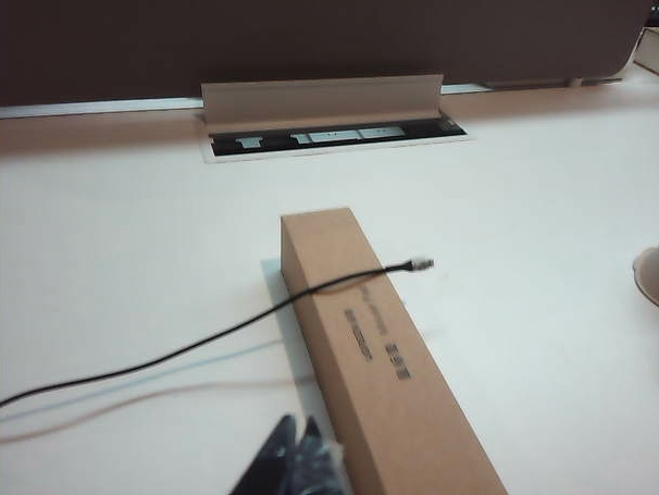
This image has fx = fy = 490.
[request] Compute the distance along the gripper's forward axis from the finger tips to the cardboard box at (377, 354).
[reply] 18.7 cm
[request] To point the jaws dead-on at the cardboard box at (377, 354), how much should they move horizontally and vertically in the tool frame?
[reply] 2.8 cm right, then 15.1 cm down
